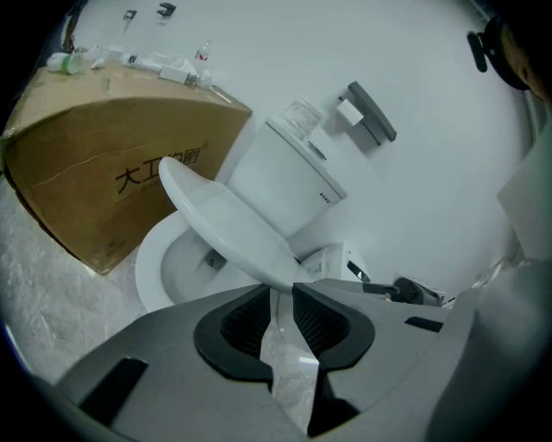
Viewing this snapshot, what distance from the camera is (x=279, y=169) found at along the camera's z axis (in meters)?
0.405

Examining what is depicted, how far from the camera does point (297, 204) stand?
453mm

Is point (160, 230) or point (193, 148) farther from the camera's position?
point (193, 148)

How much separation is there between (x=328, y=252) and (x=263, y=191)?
1.778 feet

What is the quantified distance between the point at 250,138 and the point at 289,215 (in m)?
0.473

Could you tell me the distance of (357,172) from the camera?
0.573m

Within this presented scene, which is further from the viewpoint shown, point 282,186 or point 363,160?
point 363,160

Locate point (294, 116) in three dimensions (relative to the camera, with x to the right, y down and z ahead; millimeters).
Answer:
(45, -298, 319)

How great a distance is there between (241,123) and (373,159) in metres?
0.666

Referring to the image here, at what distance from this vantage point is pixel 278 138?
1.162ft

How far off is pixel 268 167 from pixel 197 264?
1.435ft

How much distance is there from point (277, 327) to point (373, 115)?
46.53 inches

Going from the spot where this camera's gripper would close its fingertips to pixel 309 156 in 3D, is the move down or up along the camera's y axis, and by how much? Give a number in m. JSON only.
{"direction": "up", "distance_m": 0.241}

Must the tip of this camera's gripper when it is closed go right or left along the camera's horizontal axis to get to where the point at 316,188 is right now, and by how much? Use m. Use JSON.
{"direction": "right", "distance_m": 0.111}

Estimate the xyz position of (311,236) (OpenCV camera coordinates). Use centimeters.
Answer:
(21.9, 11.4, 85.4)

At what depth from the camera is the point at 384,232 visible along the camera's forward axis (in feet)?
2.258

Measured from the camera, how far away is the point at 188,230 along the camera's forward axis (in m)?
0.318

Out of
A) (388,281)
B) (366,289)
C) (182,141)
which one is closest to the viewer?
(366,289)

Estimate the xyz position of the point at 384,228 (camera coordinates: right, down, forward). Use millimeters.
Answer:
(646, 52, 675)

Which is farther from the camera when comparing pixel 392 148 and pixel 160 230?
pixel 392 148

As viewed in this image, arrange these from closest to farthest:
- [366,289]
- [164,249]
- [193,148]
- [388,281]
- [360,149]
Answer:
[366,289]
[164,249]
[193,148]
[360,149]
[388,281]

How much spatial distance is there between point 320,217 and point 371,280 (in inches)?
30.49

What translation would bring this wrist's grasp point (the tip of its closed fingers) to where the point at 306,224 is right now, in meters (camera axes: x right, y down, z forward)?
(0.097, -0.038, 0.379)

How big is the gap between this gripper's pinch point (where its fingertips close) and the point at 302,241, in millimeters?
808

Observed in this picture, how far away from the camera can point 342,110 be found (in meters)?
0.400

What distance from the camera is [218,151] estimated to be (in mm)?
583

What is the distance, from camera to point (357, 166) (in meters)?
0.559
